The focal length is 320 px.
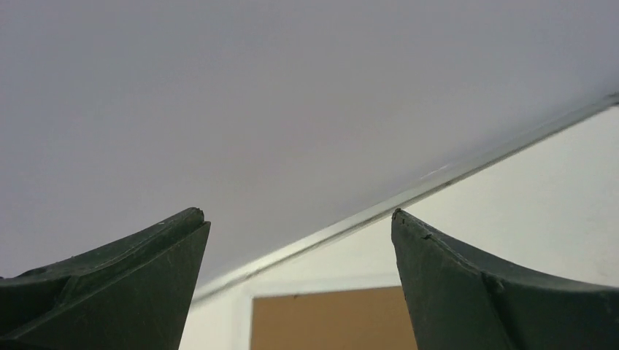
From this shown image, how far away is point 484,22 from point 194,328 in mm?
650

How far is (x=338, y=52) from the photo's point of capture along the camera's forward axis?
1.268 ft

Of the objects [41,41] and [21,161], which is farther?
[21,161]

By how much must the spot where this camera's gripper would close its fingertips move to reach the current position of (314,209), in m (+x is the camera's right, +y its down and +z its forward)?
(0.017, 0.038, 0.416)

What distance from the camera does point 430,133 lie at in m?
0.550

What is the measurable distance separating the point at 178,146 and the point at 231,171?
0.081m

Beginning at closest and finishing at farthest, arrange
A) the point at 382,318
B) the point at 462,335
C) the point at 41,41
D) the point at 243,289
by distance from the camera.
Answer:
the point at 462,335
the point at 41,41
the point at 382,318
the point at 243,289

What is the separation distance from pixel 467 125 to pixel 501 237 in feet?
0.681

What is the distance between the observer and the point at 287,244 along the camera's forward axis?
59.8 cm

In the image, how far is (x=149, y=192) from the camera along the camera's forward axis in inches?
16.31

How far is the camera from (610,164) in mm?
597

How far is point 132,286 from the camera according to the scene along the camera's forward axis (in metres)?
0.087

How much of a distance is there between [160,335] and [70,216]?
38.3 cm

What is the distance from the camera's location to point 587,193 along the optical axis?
569 millimetres

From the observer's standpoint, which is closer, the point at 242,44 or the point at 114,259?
the point at 114,259

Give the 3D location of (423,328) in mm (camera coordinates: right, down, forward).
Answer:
(39, 50, 105)

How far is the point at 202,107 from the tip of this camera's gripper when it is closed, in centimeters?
27.0

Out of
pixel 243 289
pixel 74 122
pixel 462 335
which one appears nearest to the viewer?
pixel 462 335

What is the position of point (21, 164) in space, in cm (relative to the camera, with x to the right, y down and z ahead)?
(-31.1, -1.6, 33.9)

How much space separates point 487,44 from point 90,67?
51.6 centimetres

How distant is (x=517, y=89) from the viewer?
22.30 inches

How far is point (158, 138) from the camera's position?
37.4cm

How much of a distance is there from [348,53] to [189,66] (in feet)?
0.620

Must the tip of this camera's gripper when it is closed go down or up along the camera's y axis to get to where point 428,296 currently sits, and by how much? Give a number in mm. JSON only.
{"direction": "down", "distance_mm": 21}

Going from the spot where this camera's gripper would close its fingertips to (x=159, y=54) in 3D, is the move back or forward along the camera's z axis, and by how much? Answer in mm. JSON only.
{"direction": "forward", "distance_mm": 171}

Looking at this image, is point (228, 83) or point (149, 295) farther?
point (228, 83)

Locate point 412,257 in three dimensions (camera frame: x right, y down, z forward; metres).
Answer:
(0.039, 0.029, 0.117)
